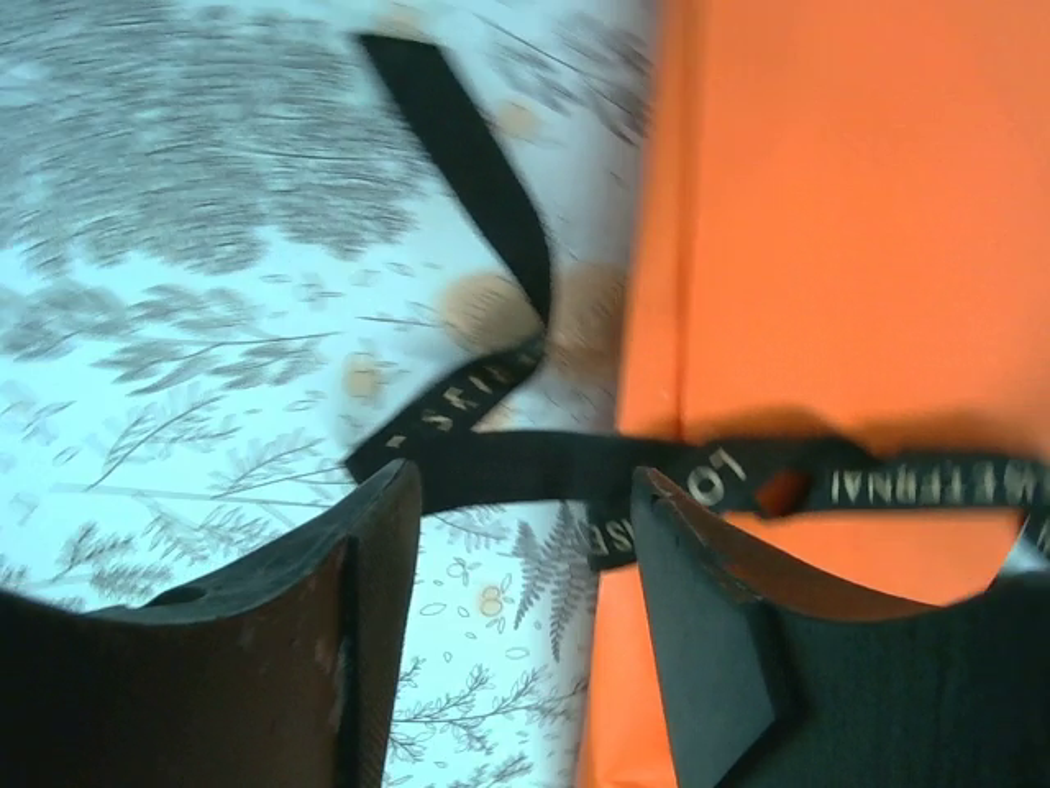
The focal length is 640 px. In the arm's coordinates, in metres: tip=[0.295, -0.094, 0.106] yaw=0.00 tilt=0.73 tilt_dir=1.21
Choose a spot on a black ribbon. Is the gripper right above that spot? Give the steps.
Black ribbon: pixel (471, 468)
Where the gripper would land: (447, 398)
Gap right in the picture ≈ 0.003 m
Gap up in the picture ≈ -0.020 m
Picture right, in the arm's axes = (cos(yaw), sin(yaw)) = (cos(0.00), sin(0.00)) = (1.000, 0.000)
Picture up, in the arm's axes = (-sin(yaw), cos(yaw)) = (0.000, 1.000)
Move = gap right × picture right + gap up × picture up = 0.003 × (1.000, 0.000) + (-0.020) × (0.000, 1.000) = (0.003, -0.020) m
New position = tip + move = (0.295, -0.094) + (0.003, -0.020) = (0.298, -0.114) m
Length of the move = √(0.003² + (-0.020)²) = 0.02022 m
Lined up (within 0.02 m)? 0.02022 ≥ 0.02, so no
